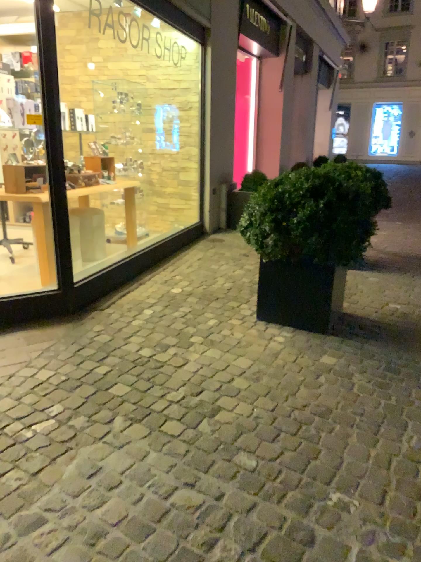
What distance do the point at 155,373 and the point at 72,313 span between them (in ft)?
3.38

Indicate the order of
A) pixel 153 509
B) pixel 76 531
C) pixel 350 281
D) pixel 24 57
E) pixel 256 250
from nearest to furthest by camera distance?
pixel 76 531, pixel 153 509, pixel 256 250, pixel 350 281, pixel 24 57

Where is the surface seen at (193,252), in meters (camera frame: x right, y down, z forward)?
(-0.18, -0.24, 4.95)

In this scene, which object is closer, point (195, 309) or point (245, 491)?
point (245, 491)

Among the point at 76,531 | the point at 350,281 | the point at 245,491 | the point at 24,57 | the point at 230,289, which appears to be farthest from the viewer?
the point at 24,57

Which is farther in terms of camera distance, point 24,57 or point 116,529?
point 24,57

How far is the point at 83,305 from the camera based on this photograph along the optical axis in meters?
3.35

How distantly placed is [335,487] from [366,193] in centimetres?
184

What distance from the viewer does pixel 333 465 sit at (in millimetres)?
1834

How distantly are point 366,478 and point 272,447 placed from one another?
0.37m

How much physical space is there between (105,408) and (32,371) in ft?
1.85

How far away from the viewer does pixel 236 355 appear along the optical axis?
2688 mm

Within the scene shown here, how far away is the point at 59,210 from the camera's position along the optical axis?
9.88 ft

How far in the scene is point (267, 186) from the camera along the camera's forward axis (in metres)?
3.05

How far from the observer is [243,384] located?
2389mm

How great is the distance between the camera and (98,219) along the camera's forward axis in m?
4.67

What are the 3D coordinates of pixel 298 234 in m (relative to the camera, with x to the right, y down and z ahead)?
(0.52, -0.23, 2.74)

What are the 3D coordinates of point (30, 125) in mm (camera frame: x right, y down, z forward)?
(-1566, -1308, 4098)

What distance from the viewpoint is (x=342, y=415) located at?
2166 millimetres

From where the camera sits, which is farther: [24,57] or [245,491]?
[24,57]

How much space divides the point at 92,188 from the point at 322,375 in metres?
2.81

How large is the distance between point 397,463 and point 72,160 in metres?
4.06

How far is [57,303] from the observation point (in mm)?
3139
